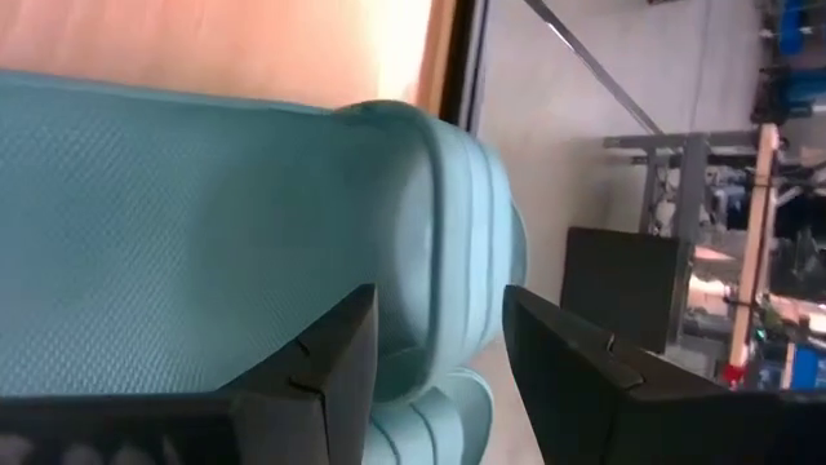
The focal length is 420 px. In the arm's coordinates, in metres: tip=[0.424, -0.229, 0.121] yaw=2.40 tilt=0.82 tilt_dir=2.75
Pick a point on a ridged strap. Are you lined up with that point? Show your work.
Ridged strap: at (445, 246)
Where the gripper would land if it went straight down: (329, 269)
Offset right in the image ≈ 0.025 m
Offset up in the image ≈ 0.010 m
Image right, in the arm's axes = (cos(yaw), sin(yaw)) = (cos(2.40), sin(2.40)) = (-0.737, 0.675)
Image up, in the arm's axes = (-sin(yaw), cos(yaw)) = (-0.675, -0.737)
Move = offset right · image right + offset up · image up = 0.025 · (-0.737, 0.675) + 0.010 · (-0.675, -0.737) = (-0.025, 0.010) m
Goal = tip + move = (0.424, -0.229) + (-0.025, 0.010) = (0.399, -0.219) m
Distance to move = √((-0.025)² + 0.010²) = 0.027 m
Lined up (within 0.02 m)? 0.027 ≥ 0.02, so no
